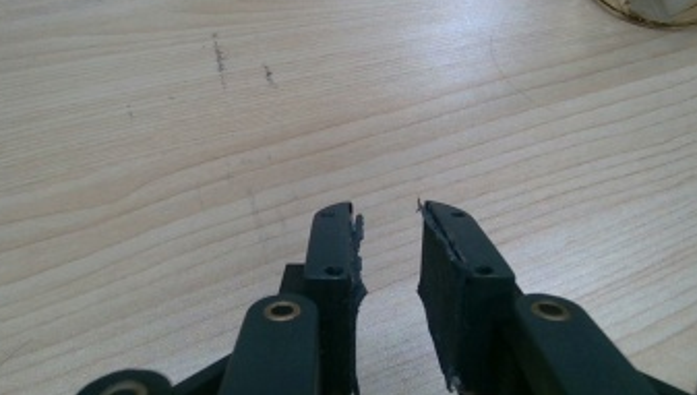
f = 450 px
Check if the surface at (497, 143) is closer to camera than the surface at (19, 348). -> No.
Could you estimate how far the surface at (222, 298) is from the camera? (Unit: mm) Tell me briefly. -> The camera is 147 millimeters from the surface at (222, 298).
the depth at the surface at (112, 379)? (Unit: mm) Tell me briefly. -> Roughly 61 millimeters.
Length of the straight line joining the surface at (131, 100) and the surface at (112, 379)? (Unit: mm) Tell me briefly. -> Best guess: 167 millimeters.
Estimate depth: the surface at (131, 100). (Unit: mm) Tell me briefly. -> I'd say 198 millimeters.
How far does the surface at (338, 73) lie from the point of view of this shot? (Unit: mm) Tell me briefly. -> Depth: 209 millimeters.
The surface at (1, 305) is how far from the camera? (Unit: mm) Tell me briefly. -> 145 millimeters, roughly.
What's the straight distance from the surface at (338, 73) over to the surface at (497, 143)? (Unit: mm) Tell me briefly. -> I'd say 78 millimeters.
